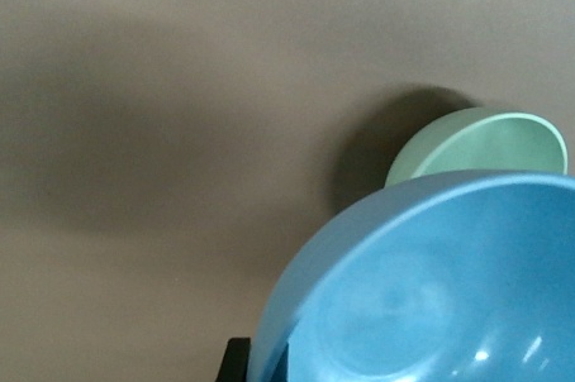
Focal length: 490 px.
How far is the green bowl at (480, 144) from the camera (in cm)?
30.7
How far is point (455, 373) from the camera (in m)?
0.204
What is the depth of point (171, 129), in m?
0.299
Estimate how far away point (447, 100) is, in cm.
34.1
